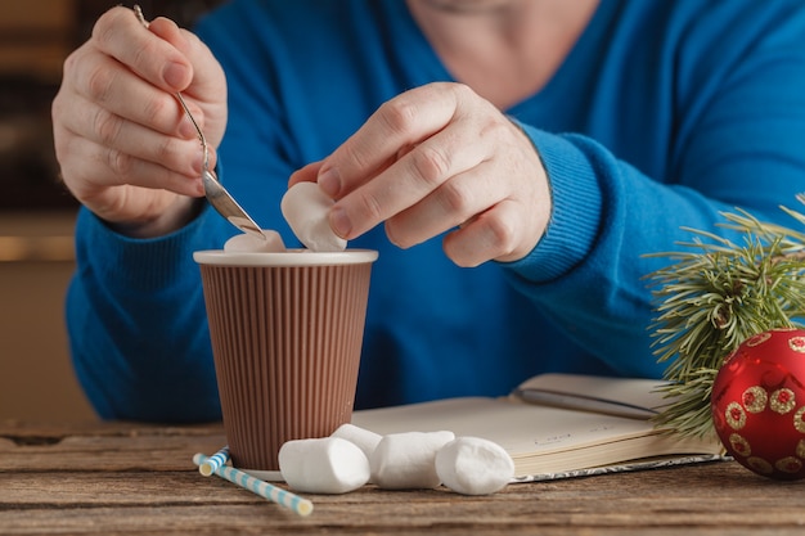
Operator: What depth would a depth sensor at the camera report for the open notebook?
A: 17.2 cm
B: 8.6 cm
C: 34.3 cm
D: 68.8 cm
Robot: D: 68.8 cm
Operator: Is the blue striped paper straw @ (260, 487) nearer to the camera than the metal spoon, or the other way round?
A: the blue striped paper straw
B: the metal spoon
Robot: A: the blue striped paper straw
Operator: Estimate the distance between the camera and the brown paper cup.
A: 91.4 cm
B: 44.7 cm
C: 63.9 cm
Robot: C: 63.9 cm
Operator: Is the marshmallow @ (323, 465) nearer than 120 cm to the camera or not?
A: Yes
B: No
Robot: A: Yes
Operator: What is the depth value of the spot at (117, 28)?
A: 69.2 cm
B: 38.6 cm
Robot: A: 69.2 cm
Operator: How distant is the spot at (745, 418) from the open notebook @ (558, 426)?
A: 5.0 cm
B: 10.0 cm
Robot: B: 10.0 cm
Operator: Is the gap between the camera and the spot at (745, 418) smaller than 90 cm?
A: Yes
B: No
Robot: A: Yes
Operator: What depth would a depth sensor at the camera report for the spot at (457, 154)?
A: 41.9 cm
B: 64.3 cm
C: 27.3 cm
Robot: B: 64.3 cm
